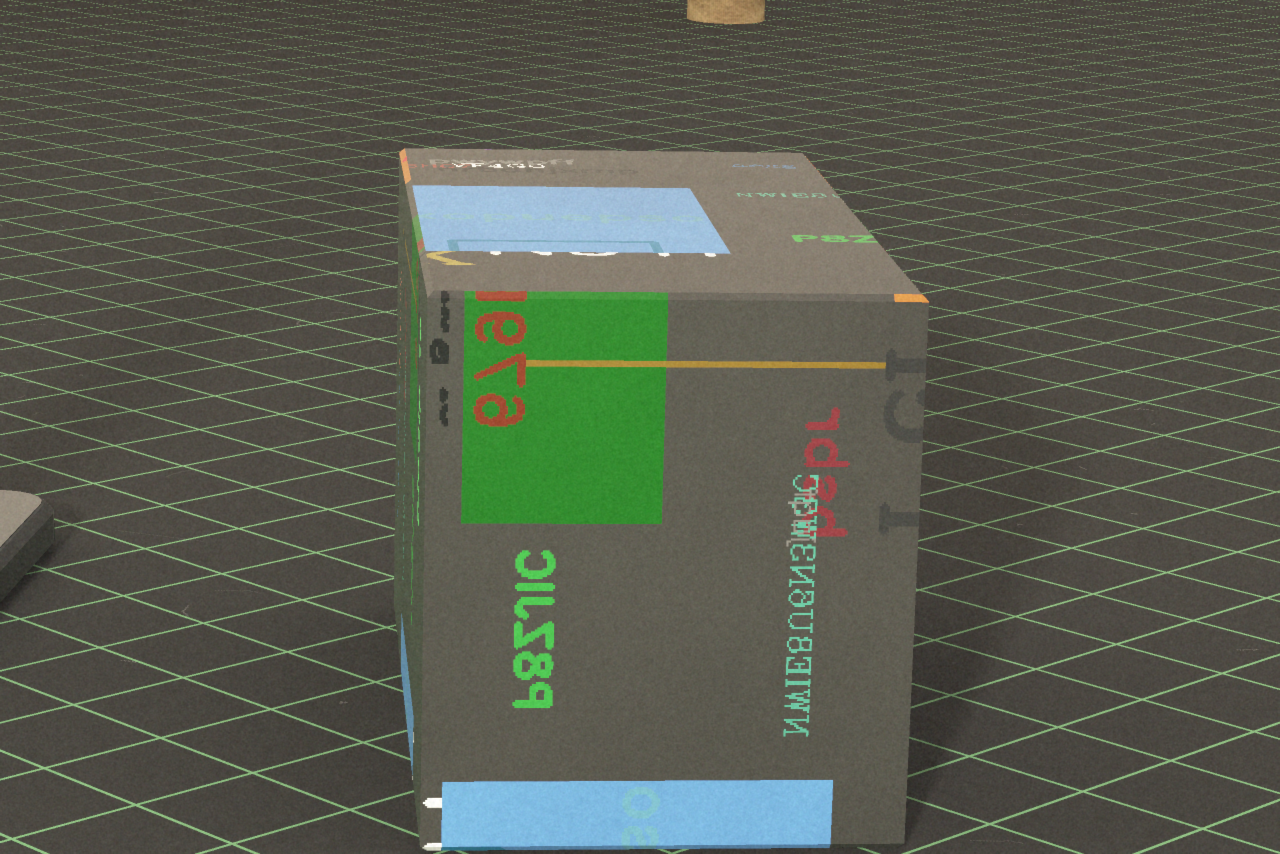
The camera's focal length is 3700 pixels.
### The spot at pixel 684,525 is how far from the box at 653,503?
5 millimeters

### How far are the spot at pixel 478,749 and the spot at pixel 890,674 from each other?
a) 54 millimeters
b) 31 millimeters
c) 18 millimeters
a

### Estimate the distance between the camera and the box at 653,503.
a) 221 millimeters
b) 104 millimeters
c) 471 millimeters
c

### distance camera the spot at pixel 890,674
a) 479 millimeters
b) 4212 millimeters
c) 2041 millimeters
d) 989 millimeters
a

### Given 210 millimeters, is the spot at pixel 684,525 nearer the camera than that?
a) No
b) Yes
a

